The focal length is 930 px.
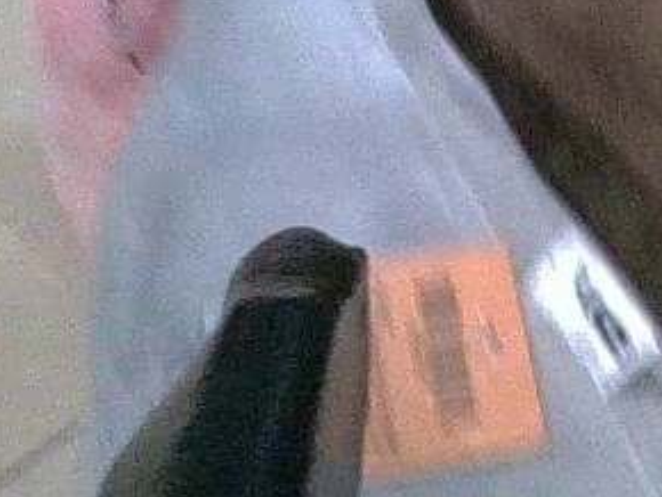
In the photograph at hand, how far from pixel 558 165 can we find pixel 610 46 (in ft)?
0.125

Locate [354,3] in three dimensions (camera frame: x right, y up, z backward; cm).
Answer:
(0.6, 5.9, -21.9)

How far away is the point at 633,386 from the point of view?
0.174 meters

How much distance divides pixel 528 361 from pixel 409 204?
0.043 metres

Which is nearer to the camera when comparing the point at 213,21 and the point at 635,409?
the point at 635,409

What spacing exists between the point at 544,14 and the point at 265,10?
0.224 feet

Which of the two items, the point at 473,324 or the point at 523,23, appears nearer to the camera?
the point at 473,324

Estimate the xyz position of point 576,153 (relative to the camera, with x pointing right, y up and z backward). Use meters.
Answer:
(0.060, 0.023, -0.219)

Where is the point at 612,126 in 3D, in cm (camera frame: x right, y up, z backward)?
(6.6, 2.8, -20.7)

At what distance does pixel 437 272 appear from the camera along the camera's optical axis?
0.190 m

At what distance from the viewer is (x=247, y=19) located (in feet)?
0.757

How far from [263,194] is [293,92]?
2.5cm

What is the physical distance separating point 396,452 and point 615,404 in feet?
0.145

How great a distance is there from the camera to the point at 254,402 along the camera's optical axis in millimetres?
69

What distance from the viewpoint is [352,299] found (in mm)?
85

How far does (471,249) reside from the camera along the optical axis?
190 millimetres

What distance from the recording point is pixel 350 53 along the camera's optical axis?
0.702 ft

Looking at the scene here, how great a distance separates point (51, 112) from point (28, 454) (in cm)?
19.8

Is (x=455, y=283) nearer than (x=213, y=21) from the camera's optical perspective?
Yes

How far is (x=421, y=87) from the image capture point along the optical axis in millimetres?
209

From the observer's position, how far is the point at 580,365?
0.177 metres
